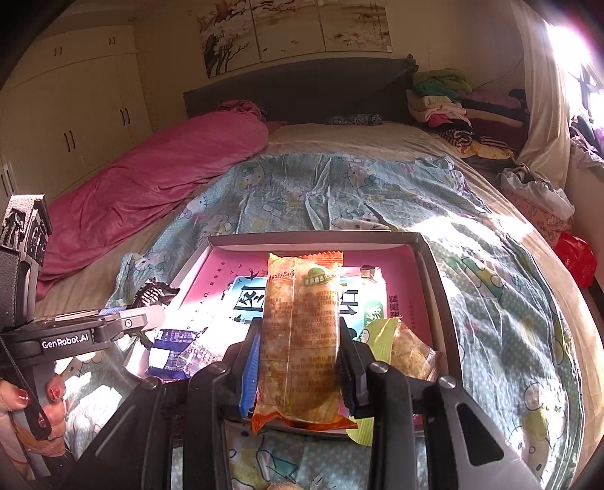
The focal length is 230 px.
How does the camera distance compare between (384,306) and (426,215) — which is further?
(426,215)

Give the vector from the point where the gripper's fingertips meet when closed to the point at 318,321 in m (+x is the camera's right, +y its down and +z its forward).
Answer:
(0.008, -0.010, -0.026)

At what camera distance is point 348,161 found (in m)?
0.518

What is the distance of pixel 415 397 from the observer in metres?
0.063

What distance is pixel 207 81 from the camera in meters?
1.688

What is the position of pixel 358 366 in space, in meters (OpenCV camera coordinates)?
(0.022, 0.039, 0.080)

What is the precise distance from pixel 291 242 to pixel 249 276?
0.236 ft

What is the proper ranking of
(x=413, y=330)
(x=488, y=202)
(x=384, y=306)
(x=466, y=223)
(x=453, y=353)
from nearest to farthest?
(x=453, y=353), (x=413, y=330), (x=384, y=306), (x=466, y=223), (x=488, y=202)

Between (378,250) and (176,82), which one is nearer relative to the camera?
(378,250)

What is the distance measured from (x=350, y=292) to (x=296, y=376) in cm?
16.4

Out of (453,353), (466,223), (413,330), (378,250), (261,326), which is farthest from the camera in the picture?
(466,223)

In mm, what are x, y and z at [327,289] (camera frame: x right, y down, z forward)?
(14, 12, 113)

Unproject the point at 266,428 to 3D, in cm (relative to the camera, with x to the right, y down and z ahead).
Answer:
(-2.6, 13.0, 14.8)

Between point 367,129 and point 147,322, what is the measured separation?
1.421m

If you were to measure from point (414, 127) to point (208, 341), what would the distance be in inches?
67.77

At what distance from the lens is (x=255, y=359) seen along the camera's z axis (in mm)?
93

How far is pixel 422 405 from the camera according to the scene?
0.200 ft

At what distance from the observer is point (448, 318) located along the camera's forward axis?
0.169 meters

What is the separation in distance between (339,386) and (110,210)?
0.671m

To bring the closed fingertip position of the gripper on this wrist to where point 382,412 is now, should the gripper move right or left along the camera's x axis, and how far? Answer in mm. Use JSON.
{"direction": "right", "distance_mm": 23}

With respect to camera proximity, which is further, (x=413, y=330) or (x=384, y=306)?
(x=384, y=306)

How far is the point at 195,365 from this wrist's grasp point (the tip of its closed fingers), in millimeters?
116

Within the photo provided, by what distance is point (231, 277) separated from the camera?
0.975ft

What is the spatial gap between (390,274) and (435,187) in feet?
1.099

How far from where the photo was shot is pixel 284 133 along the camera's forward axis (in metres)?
1.317

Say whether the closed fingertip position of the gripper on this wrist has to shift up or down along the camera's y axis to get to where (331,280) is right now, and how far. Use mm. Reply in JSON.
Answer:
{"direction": "up", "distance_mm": 28}

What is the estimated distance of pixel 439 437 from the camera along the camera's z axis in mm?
46
